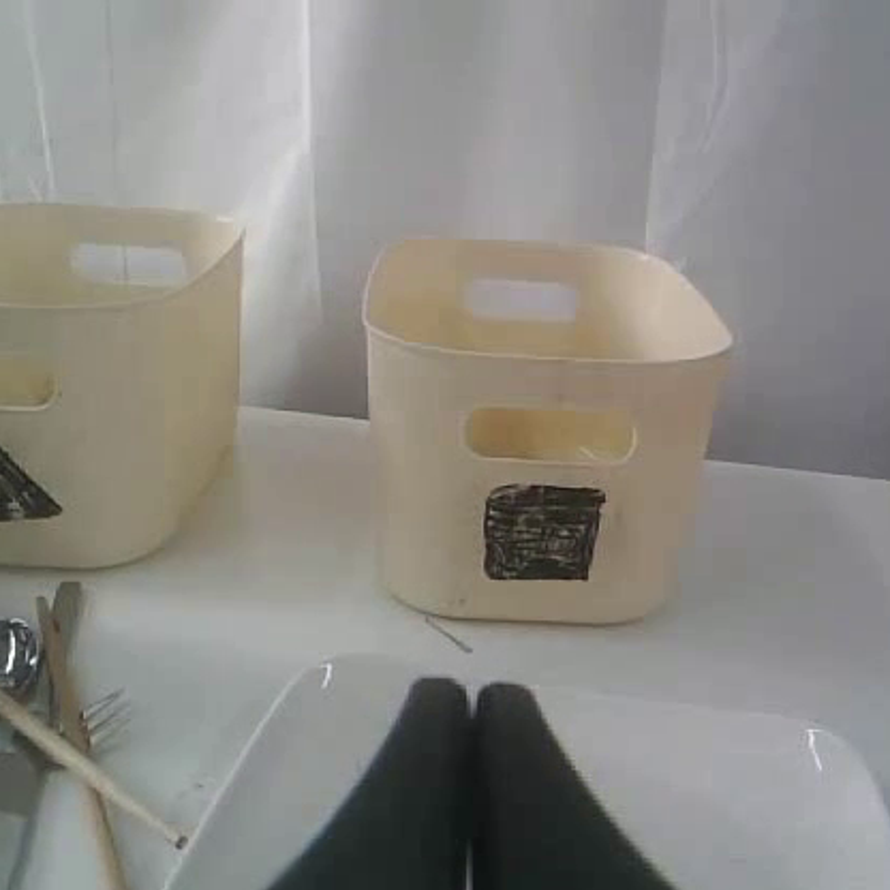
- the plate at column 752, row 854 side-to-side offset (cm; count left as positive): -10.9
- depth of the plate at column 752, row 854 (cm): 39.9
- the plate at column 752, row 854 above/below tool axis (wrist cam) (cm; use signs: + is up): -20.3
